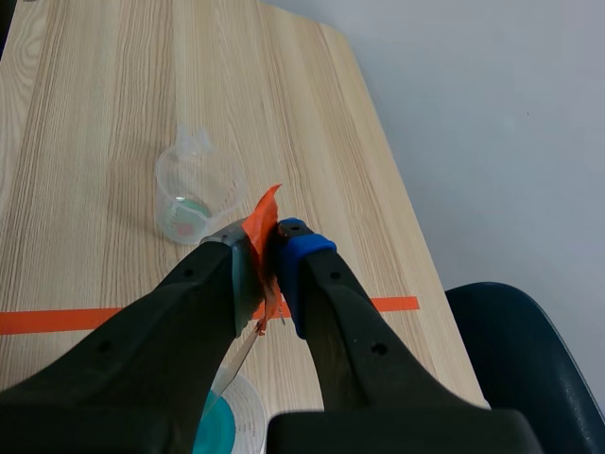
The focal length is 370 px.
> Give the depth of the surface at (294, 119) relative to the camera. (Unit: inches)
24.8 in
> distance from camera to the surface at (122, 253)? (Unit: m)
0.393 m
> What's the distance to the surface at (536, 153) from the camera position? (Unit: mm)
883 mm
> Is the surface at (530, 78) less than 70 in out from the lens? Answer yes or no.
Yes
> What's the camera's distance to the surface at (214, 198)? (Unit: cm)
47.9 cm
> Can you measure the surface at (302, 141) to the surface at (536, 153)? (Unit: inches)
24.6 in
